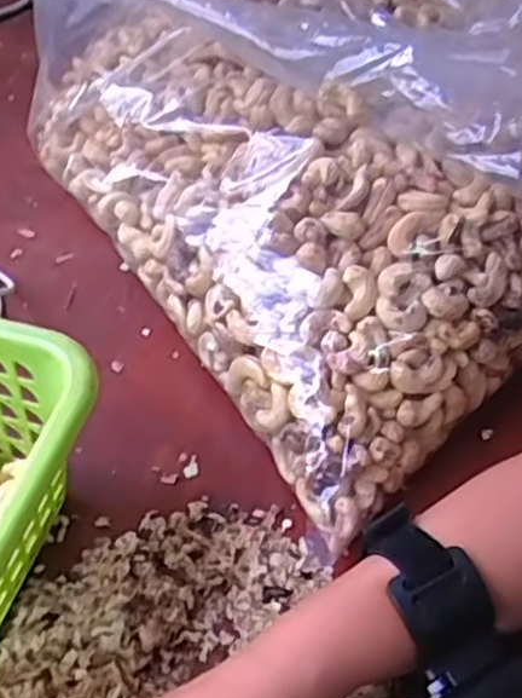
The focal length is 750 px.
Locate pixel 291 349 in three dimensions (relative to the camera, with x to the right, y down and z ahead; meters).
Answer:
(0.016, 0.000, 0.384)

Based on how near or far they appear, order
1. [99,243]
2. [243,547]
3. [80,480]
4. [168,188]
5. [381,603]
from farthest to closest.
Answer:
[99,243]
[168,188]
[80,480]
[243,547]
[381,603]

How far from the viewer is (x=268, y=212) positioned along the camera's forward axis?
0.408 metres

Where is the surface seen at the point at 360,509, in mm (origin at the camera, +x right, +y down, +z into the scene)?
(51, 82, 378)

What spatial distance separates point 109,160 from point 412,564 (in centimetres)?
34.2

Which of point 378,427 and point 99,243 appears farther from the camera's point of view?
point 99,243

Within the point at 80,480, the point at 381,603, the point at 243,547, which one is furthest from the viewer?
the point at 80,480

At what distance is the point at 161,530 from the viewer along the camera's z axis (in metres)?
0.388

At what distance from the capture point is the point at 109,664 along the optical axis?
0.333 metres

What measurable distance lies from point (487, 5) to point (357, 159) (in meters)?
0.164

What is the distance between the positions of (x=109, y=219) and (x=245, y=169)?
103 millimetres

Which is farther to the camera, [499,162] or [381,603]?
[499,162]

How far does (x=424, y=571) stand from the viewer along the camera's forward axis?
292 millimetres

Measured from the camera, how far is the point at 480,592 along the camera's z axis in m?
0.289

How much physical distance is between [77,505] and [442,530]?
19.8 centimetres

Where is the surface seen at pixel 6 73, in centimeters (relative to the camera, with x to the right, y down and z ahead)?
(-23.0, -25.0, 71.9)

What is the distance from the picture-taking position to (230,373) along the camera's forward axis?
1.350 feet

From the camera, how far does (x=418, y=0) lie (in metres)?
0.621

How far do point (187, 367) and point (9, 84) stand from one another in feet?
1.249

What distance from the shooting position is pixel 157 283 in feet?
1.486

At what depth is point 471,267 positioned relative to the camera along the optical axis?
0.395 meters

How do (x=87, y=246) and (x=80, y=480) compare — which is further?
(x=87, y=246)

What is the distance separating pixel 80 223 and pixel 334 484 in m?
0.298
